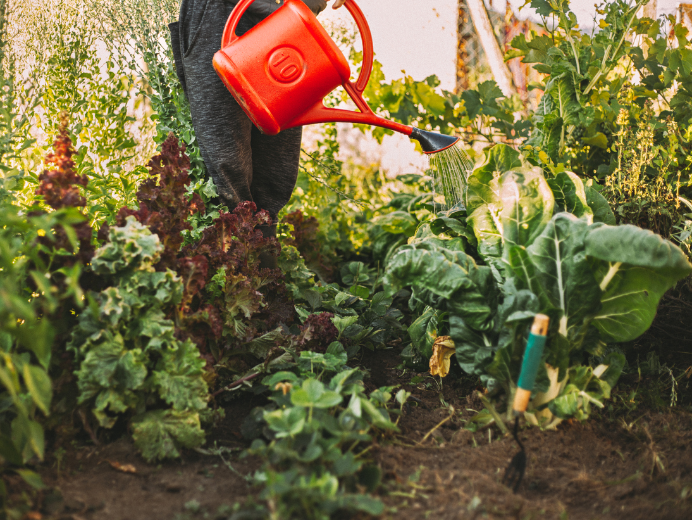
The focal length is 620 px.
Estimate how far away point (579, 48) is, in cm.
148.7
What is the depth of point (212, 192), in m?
1.346
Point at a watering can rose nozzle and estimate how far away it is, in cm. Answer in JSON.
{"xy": [432, 140], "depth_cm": 133.0}
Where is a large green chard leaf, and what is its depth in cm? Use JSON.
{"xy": [489, 202], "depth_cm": 119.1}
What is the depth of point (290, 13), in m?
1.169
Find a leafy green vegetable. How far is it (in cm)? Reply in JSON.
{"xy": [139, 348], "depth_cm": 96.5}
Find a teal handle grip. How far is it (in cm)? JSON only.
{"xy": [531, 361], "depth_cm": 88.6}
